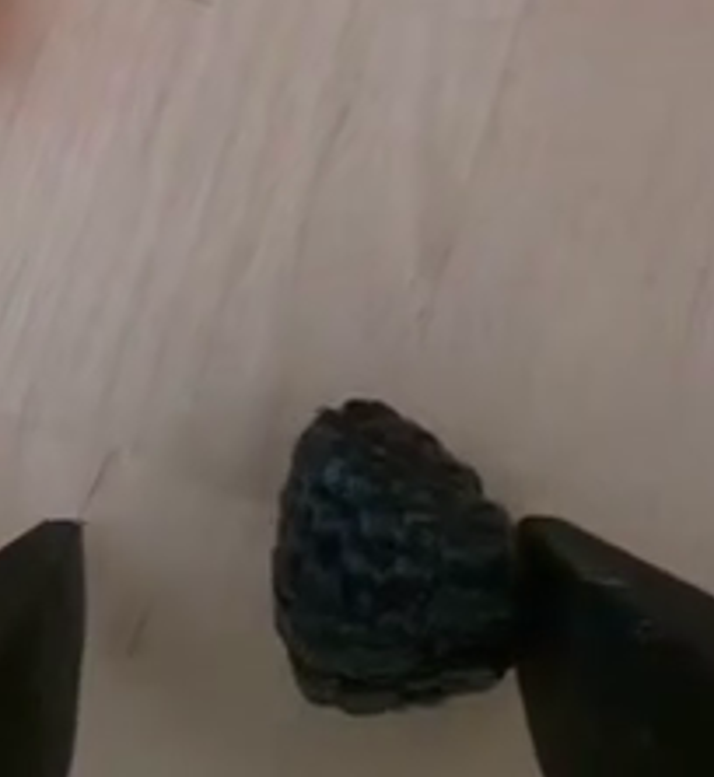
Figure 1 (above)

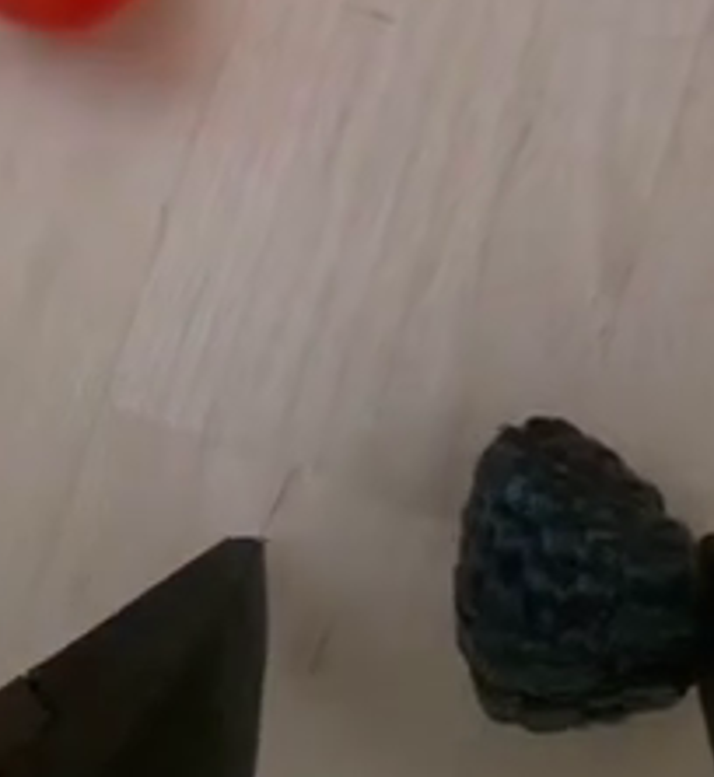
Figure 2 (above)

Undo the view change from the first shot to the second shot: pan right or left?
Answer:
Right
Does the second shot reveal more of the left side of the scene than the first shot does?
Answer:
Yes
